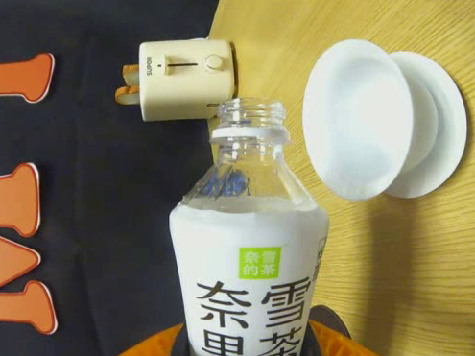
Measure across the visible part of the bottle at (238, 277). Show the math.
Actual size ≈ 4.8 cm
Endpoints: (178, 267), (312, 291)
Size in the image = √((312 − 178)² + (291 − 267)²) = 136 px
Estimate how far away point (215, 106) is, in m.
0.492
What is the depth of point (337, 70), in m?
0.139
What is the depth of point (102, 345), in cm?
50.4
